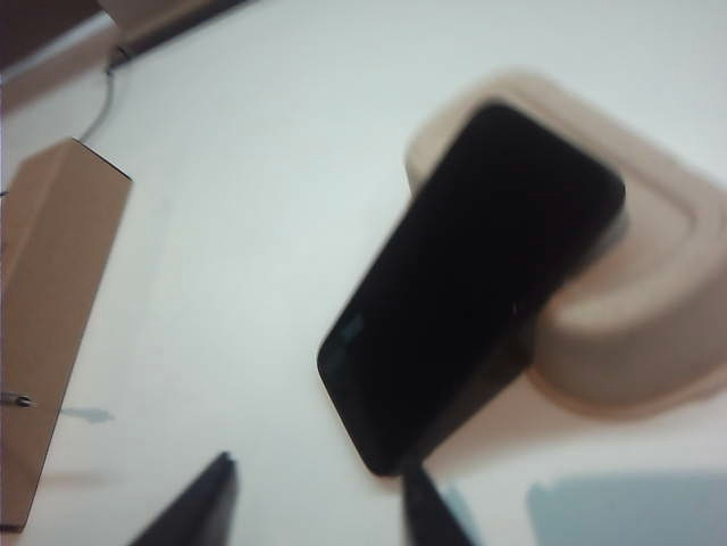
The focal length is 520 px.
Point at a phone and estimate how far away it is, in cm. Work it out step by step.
Location: (425, 344)
Opposite edges: (360, 454), (562, 139)
Apparent size = √((562 - 360)² + (454 - 139)²) = 374 px
True size ≈ 16.4 cm
Distance from the camera = focal length × true size / apparent size = 520 × 16.4 / 374 = 22.8 cm
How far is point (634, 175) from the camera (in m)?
0.21
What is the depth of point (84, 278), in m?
0.42
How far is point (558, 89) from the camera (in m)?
0.25
